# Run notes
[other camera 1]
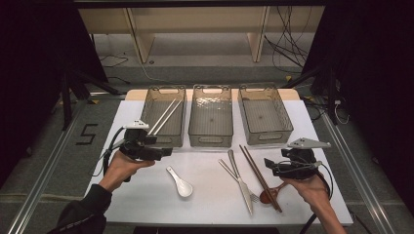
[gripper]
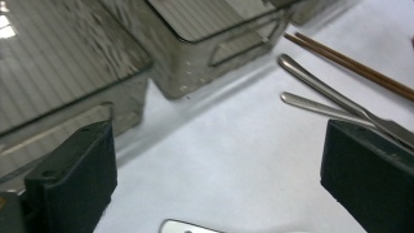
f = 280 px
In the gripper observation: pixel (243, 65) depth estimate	0.298 m
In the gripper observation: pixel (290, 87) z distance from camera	0.306 m
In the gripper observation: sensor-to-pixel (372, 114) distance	0.306 m
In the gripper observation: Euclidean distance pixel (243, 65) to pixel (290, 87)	0.058 m
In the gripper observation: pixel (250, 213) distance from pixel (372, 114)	0.182 m
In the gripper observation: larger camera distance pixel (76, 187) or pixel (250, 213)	Pixel (250, 213)
